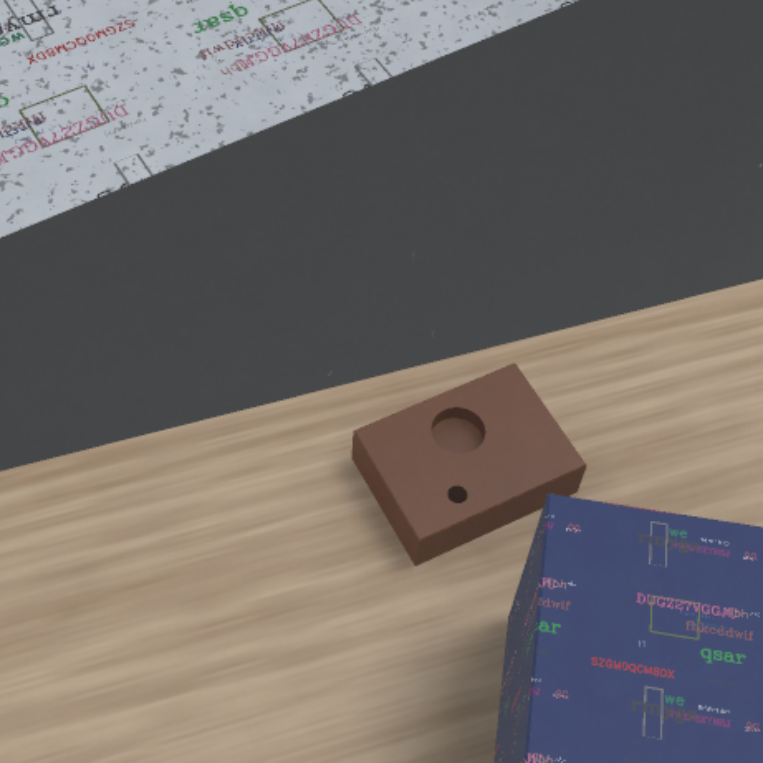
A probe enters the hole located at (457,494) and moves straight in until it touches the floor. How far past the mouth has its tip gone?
1.1 cm.
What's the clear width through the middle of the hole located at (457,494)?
0.8 cm.
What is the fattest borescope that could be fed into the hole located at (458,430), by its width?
2.1 cm.
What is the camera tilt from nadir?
34°.
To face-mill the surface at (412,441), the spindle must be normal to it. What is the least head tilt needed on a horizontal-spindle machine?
90°.
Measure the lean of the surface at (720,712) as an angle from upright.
90°.
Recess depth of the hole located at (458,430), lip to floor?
0.8 cm.
